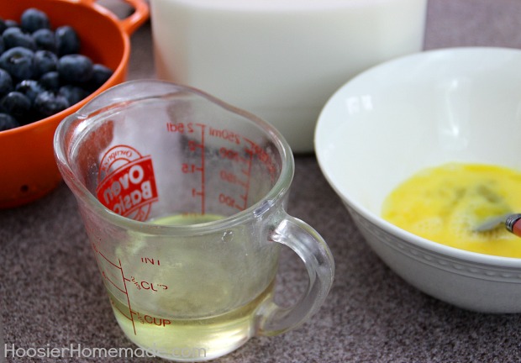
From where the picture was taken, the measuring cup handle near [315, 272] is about 0.412 meters away.
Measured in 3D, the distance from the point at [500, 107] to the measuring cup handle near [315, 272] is 0.177 meters.
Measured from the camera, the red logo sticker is 0.476 meters away.
